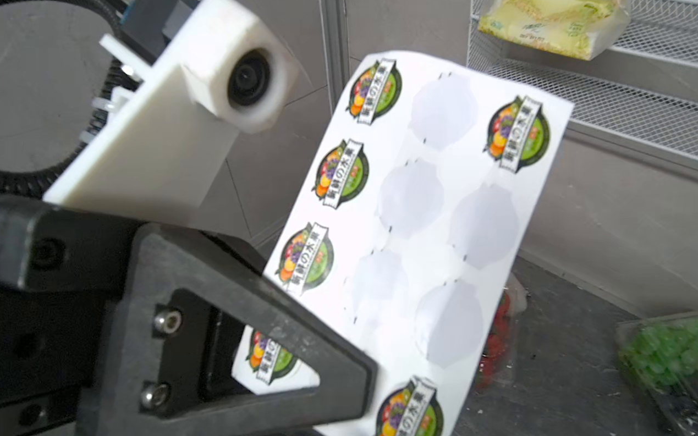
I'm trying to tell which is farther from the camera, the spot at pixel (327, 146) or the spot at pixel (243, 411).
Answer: The spot at pixel (327, 146).
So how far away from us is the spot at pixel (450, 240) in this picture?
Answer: 4.5 inches.
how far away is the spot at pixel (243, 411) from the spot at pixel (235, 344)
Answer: 1.2 inches.
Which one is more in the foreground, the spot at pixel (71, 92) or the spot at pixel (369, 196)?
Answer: The spot at pixel (369, 196).
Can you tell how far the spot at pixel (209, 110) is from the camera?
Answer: 5.2 inches.
